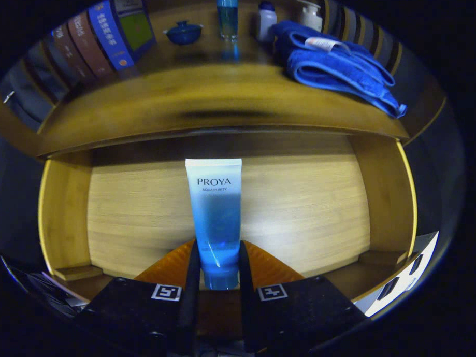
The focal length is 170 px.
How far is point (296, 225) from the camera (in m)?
0.217
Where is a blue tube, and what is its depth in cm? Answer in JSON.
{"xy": [213, 173], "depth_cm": 10.1}
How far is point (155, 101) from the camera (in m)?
0.155
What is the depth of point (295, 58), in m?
0.118
